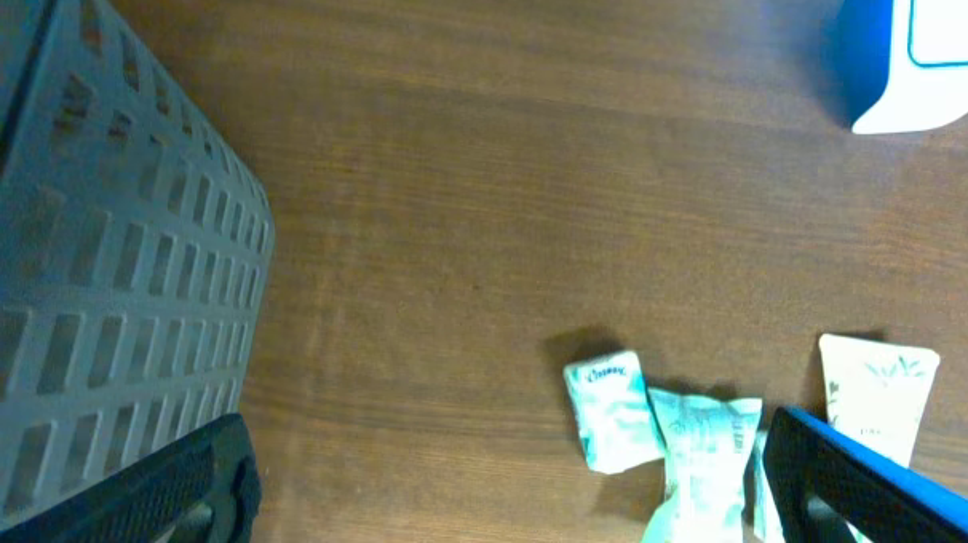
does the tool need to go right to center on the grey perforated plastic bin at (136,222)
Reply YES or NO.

NO

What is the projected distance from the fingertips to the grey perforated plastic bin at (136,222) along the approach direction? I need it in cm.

12 centimetres ahead.

